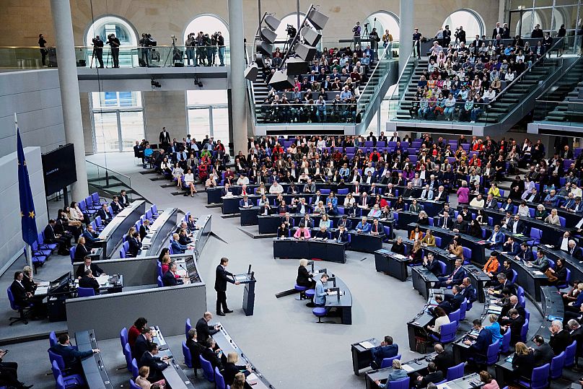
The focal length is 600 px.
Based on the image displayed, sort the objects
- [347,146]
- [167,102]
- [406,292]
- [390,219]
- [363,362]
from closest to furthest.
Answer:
[363,362] < [406,292] < [390,219] < [347,146] < [167,102]

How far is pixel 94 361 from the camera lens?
10.6 m

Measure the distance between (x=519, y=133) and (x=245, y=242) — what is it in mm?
17248

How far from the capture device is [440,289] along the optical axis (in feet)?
46.9

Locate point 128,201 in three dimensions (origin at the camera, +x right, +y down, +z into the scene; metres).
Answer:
(-6.18, 0.27, 22.62)

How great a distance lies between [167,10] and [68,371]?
2847cm

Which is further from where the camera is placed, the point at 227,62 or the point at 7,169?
the point at 227,62

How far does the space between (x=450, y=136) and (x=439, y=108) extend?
726cm

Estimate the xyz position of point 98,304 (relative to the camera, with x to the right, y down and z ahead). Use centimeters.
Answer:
(-410, 234, 1265)

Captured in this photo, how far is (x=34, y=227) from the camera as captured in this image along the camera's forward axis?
50.4ft

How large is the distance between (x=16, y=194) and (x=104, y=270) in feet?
15.2

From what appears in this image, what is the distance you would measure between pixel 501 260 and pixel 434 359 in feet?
21.3

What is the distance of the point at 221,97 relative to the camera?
1464 inches

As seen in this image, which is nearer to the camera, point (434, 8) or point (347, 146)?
point (347, 146)

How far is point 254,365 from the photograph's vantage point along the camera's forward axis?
12.1m

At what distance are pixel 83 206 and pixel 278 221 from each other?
690 centimetres

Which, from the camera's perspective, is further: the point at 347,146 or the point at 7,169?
the point at 347,146

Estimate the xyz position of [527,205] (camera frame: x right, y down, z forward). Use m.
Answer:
(7.58, 0.35, 19.16)

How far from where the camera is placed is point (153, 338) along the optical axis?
11.6 m

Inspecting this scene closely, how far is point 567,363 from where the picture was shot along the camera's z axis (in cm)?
1106

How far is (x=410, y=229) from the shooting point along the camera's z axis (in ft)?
63.9

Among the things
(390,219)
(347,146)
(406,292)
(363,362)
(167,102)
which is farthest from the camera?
(167,102)

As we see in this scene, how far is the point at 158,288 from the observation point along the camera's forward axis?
42.8ft
